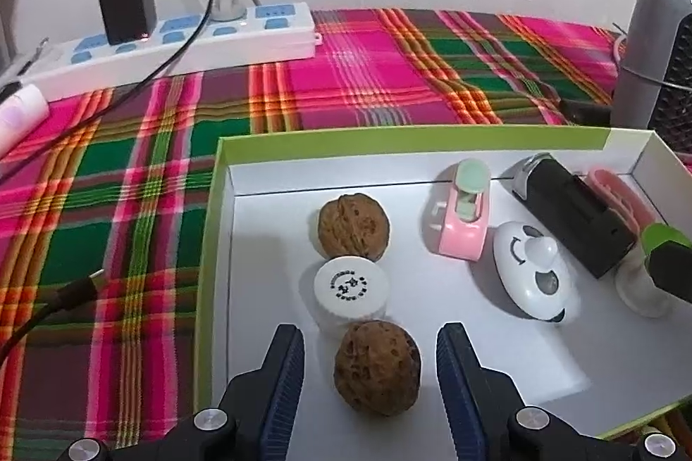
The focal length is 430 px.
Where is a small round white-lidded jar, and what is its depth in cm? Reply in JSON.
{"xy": [352, 290], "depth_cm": 14.9}
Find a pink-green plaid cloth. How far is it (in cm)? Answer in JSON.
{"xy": [102, 184], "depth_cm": 20.8}
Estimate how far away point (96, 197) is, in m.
0.201
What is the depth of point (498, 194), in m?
0.214
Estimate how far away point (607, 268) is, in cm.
17.3
